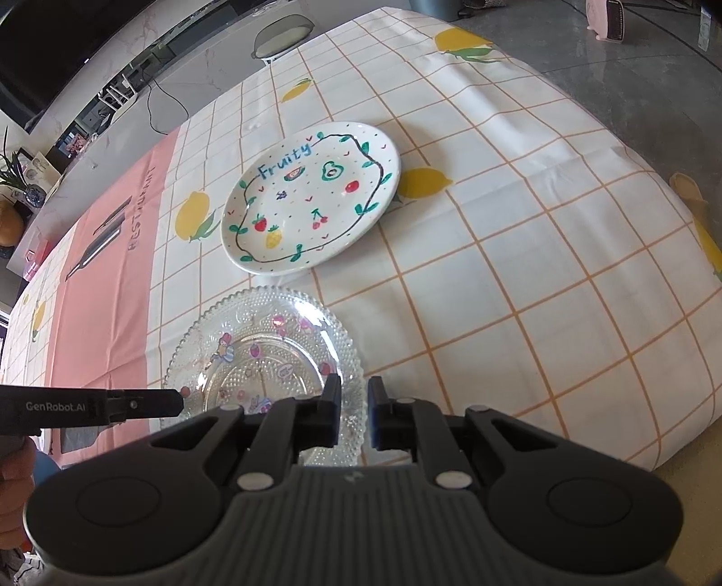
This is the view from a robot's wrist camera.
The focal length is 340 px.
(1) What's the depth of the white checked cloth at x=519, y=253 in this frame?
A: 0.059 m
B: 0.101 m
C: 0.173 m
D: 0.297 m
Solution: C
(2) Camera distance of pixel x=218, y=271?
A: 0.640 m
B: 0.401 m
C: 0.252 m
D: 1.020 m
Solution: C
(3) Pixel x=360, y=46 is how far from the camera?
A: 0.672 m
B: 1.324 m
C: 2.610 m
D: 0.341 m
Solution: D
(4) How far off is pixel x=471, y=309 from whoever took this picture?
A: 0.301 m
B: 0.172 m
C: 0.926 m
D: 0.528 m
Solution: B
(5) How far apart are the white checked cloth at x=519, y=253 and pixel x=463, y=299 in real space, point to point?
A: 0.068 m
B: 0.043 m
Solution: B
